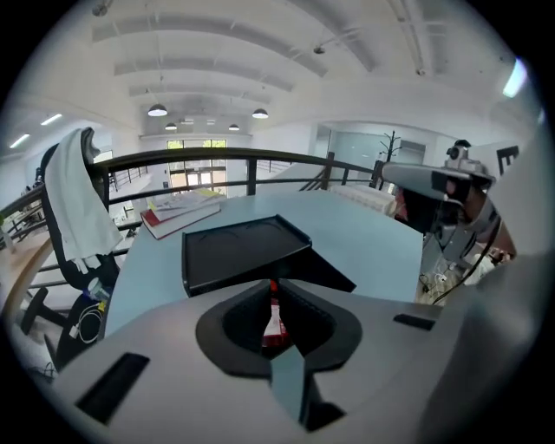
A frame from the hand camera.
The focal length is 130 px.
The point at (290, 250) lies at roughly 0.26 m from the camera.
Looking through the camera, the point at (308, 158) is about 1.11 m away.
Measured from the camera, the point at (186, 286) is 0.16 m away.
Of the point at (289, 202) and the point at (198, 114), the one in front from the camera's view is the point at (289, 202).
A string stretched from the point at (290, 250) to the point at (186, 286) would measure 0.19 m.
Measured from the camera, the point at (341, 253) is 0.36 m away.
